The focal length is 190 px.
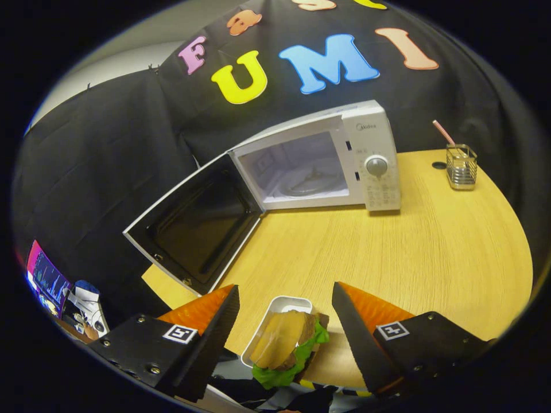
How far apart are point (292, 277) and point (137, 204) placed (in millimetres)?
991

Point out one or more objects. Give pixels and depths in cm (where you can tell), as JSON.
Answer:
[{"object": "sandwich tray", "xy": [281, 338]}, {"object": "microwave", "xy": [373, 171], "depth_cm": 30.2}, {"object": "wire holder", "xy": [461, 166]}, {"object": "tabletop", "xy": [430, 253], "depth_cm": 22.0}, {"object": "white tray", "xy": [281, 304], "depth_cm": 24.2}]

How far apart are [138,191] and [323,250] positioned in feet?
3.421

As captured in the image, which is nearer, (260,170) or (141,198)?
(260,170)

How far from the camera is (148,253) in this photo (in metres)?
0.259

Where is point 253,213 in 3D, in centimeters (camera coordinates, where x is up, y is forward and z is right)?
(-2.1, 53.8, -6.2)

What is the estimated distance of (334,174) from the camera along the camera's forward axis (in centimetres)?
51.3

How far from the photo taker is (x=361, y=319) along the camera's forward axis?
76mm

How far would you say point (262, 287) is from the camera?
12.98 inches

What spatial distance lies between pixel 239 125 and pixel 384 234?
0.891 m

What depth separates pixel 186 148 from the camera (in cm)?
112.7

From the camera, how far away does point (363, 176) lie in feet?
1.057

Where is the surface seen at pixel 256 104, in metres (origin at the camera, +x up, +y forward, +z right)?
(0.562, 0.772, -0.096)

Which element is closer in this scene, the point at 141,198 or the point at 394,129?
the point at 394,129

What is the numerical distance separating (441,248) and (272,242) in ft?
1.193

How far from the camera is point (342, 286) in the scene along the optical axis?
0.394 ft

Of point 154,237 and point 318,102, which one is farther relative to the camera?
point 318,102

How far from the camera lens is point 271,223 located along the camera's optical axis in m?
0.519
